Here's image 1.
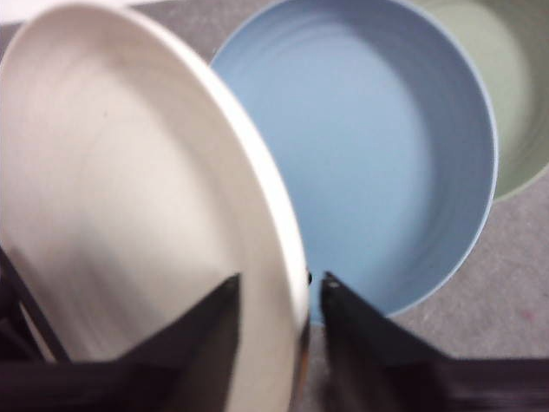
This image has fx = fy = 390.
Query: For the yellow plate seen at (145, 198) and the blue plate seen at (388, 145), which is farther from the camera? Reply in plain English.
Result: The blue plate is the more distant one.
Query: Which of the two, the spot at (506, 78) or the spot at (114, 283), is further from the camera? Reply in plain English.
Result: The spot at (506, 78) lies farther out.
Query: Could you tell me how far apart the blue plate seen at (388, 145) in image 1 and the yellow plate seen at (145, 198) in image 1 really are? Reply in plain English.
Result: I'd say 5.6 inches.
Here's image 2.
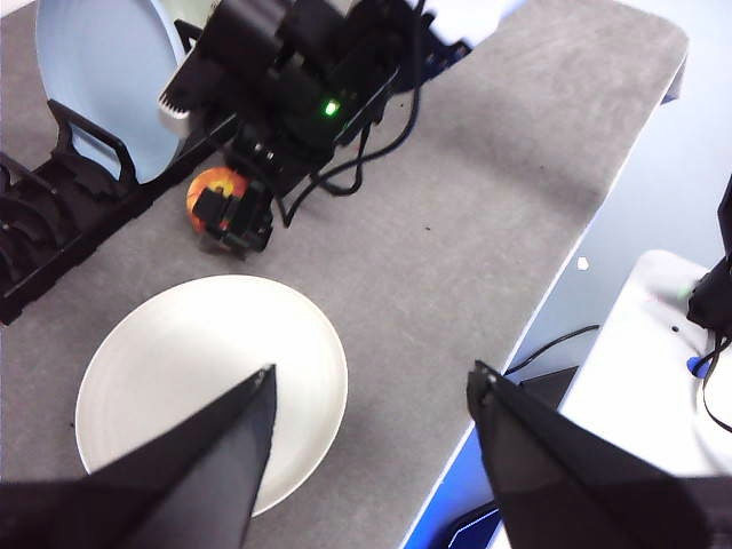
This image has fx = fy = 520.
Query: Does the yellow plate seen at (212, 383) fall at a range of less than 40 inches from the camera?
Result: yep
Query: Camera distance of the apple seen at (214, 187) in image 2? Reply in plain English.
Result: That's 17.9 inches.
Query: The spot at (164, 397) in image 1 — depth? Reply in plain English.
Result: 2.7 inches or so.
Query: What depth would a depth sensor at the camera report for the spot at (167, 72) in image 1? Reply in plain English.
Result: Somewhere near 5.1 inches.
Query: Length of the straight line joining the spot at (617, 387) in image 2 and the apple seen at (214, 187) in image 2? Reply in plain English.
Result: They're about 14.8 inches apart.
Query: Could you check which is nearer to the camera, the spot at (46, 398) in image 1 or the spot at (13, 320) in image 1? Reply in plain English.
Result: I'd say the spot at (46, 398) in image 1.
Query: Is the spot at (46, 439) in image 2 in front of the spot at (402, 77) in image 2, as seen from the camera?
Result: nope
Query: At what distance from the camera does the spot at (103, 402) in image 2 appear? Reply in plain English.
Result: I'd estimate 15.8 inches.
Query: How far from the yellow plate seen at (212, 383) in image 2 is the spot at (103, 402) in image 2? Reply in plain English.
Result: I'd say 3.1 inches.
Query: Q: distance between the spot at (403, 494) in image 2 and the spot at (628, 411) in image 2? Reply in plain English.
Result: That's roughly 7.4 inches.
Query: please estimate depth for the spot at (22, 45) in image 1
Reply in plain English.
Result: Estimated at 6.2 inches.
